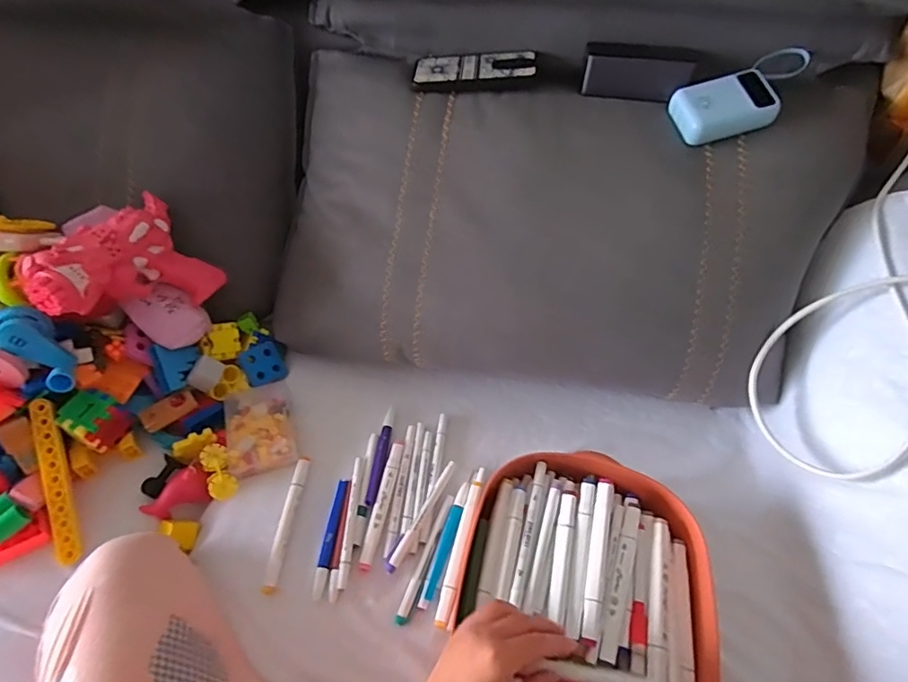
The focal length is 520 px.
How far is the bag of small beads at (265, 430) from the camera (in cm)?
64.2
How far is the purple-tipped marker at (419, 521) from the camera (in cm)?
58.9
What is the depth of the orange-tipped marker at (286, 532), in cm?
58.1
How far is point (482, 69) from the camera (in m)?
0.659
